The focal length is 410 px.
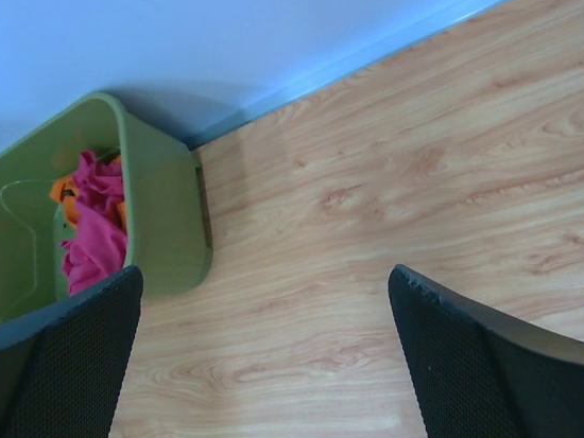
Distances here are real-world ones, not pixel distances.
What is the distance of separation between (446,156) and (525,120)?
0.266 ft

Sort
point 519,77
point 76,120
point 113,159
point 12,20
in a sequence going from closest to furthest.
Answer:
point 12,20 < point 519,77 < point 76,120 < point 113,159

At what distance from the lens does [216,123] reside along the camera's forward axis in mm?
641

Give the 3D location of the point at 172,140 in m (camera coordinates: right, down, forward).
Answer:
(-0.169, -0.111, 0.572)

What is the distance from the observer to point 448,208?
0.45 m

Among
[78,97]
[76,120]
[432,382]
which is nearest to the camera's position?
[432,382]

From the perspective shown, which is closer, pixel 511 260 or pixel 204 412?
pixel 511 260

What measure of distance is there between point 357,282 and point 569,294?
0.670 feet

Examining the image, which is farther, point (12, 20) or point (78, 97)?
point (78, 97)

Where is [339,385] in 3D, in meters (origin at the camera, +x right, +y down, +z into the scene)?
(0.054, 0.193, 0.477)

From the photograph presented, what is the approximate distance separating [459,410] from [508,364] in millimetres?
27

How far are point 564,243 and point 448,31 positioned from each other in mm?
263

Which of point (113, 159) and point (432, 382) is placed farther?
point (113, 159)

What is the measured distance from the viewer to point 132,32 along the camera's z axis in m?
0.43

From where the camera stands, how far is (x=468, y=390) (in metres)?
0.09

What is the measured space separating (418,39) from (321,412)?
0.46 m

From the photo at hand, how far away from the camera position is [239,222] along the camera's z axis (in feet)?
1.90

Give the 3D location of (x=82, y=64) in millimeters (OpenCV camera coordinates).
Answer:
(-242, -179, 458)

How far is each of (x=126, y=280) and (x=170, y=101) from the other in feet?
1.60

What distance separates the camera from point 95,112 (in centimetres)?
53.4

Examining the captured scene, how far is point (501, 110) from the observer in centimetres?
43.9

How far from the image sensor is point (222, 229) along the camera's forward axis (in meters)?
0.59

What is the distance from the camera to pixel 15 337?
80 mm
